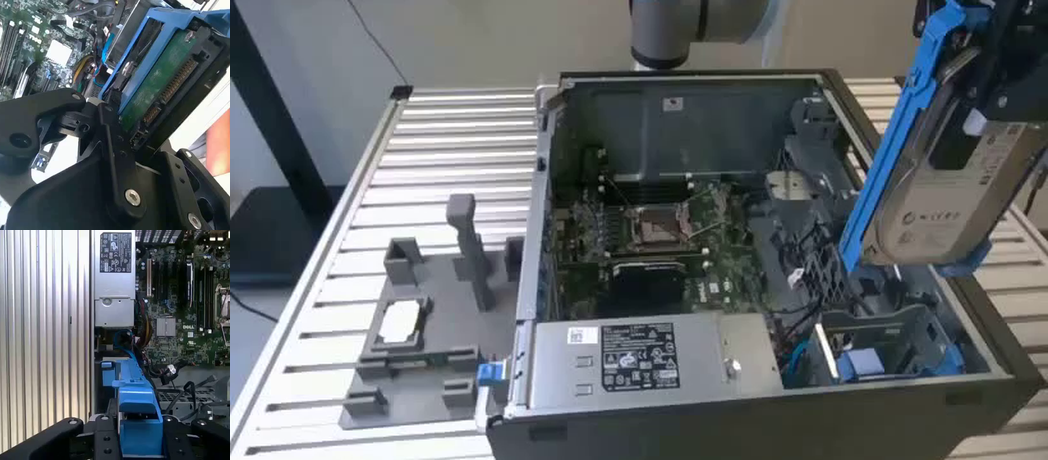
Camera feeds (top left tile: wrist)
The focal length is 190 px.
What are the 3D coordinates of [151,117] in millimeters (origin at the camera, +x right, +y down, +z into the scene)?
(20, 1, 102)

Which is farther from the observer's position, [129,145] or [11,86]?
[11,86]

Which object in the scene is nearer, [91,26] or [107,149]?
[107,149]

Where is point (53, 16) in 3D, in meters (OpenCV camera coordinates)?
(-0.121, -0.197, 0.376)

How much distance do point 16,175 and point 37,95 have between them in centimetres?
4.1

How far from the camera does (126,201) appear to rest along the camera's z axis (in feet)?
0.202

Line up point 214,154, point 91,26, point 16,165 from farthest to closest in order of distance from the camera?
point 214,154
point 91,26
point 16,165

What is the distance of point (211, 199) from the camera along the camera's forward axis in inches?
3.68

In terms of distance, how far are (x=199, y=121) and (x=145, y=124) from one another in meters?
0.484

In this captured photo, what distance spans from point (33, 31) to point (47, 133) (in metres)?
0.370

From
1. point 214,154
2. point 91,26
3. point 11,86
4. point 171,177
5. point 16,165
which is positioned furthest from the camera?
point 214,154

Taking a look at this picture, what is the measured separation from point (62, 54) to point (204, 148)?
2.037 ft

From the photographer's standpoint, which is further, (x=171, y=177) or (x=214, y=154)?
(x=214, y=154)

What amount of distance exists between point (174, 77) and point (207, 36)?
0.074 ft

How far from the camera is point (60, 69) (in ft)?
1.419

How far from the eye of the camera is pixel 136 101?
0.117 meters

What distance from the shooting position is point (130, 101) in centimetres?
12.5

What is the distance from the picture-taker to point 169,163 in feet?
0.308

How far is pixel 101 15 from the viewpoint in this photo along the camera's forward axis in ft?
0.936

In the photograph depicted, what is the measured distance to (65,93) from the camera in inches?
4.20

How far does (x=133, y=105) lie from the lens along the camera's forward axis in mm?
119

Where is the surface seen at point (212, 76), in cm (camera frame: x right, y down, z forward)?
(4.4, -1.8, 8.5)

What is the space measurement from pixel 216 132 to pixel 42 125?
0.626 m
